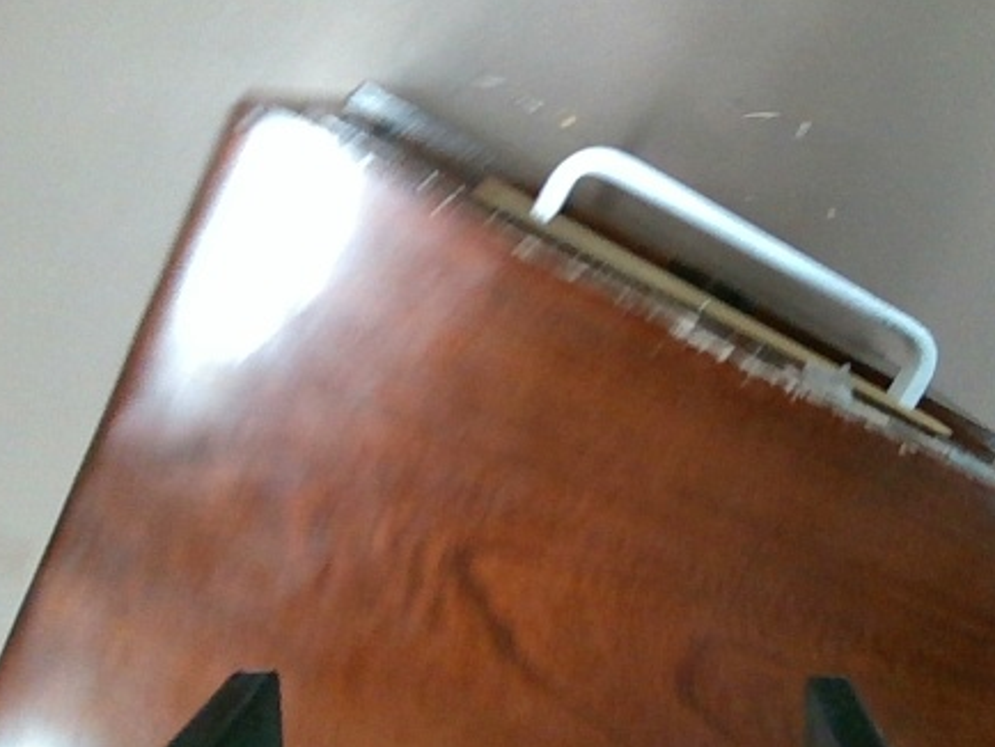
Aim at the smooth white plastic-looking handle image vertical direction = Up.
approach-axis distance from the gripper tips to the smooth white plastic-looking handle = 159 mm.
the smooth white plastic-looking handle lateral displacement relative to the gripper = 12 mm to the right.
